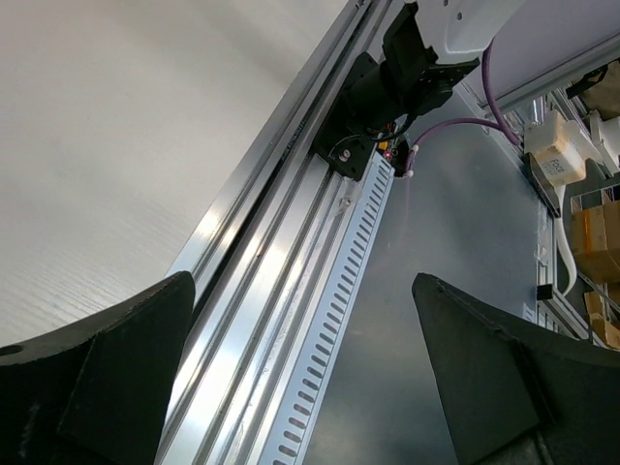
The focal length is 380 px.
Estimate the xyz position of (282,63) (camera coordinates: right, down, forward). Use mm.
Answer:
(-33, -193, 420)

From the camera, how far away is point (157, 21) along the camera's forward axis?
33.5 centimetres

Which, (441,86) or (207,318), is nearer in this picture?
(207,318)

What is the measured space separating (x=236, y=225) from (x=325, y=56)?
274mm

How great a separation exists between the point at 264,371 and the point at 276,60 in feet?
1.06

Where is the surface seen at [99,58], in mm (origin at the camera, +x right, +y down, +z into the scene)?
(-167, -140, 294)

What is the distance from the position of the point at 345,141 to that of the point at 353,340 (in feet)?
0.71

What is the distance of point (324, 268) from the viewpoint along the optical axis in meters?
0.38

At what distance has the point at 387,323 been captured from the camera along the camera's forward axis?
411 mm

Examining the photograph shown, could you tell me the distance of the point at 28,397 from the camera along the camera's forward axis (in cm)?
6.1

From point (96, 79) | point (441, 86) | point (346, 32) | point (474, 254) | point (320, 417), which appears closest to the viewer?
point (96, 79)

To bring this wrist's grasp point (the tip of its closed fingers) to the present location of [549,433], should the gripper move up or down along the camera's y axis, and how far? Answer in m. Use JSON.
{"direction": "down", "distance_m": 0.017}

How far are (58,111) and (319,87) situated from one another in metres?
0.28

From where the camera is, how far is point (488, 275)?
573mm

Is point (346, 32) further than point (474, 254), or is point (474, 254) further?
point (474, 254)

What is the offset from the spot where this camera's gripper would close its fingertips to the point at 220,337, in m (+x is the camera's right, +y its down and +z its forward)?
(-0.069, 0.060, 0.144)

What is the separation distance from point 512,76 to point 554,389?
761 mm

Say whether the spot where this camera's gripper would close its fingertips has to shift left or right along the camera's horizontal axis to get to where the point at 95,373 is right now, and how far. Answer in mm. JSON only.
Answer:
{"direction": "left", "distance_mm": 44}

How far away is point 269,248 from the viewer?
0.34 meters

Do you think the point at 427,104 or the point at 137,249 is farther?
the point at 427,104

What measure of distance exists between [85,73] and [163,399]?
0.894 ft

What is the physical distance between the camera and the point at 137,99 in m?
0.30

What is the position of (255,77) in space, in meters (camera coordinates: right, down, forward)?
(-0.058, -0.165, 0.390)

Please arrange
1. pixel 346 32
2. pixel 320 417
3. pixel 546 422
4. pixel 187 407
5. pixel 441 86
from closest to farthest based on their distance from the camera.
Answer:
pixel 546 422
pixel 187 407
pixel 320 417
pixel 441 86
pixel 346 32

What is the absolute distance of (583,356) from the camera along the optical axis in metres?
0.07

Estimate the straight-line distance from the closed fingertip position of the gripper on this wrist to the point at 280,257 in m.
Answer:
0.20

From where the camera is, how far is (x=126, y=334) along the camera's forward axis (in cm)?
9.3
